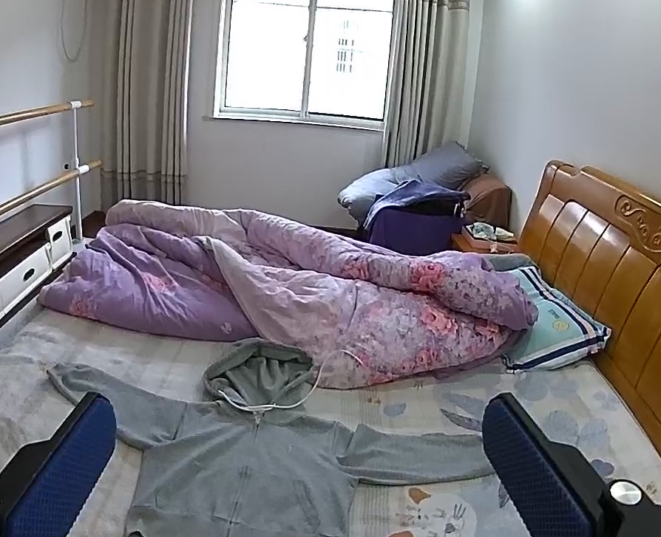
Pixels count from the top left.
Q1. Is the gap between the camera and the spot at pixel (307, 142) smaller than 23 feet?
Options: No | Yes
A1. Yes

Q2. I'd like the distance from the camera to the spot at pixel (217, 112).
Options: 6.8 feet | 11.2 feet | 18.5 feet | 4.2 feet
A2. 11.2 feet

Q3. How far away does the spot at pixel (640, 147) sit from the point where this was shot?
Options: 0.8 feet | 1.4 feet | 4.6 feet | 2.5 feet
A3. 4.6 feet

Q4. Judging from the image, how far is the spot at pixel (93, 42) from the spot at pixel (307, 142)?
Options: 13.3 feet | 4.6 feet | 6.5 feet | 9.3 feet
A4. 6.5 feet

Q5. Judging from the image, how far is the spot at pixel (559, 346) from the spot at pixel (327, 322)?
Options: 5.6 feet | 2.5 feet
A5. 2.5 feet

Q6. Depth difference? the spot at pixel (93, 42) vs. the spot at pixel (110, 229).
Options: 0.5 feet | 2.0 feet | 4.1 feet | 1.0 feet
A6. 4.1 feet

Q7. Find the distance between the spot at pixel (327, 322) and the camera.
Options: 8.7 feet | 4.4 feet | 2.2 feet
A7. 4.4 feet

Q8. What's the distance from my viewpoint to the spot at pixel (559, 346)?
Options: 4.5 feet | 9.8 feet | 2.0 feet
A8. 4.5 feet

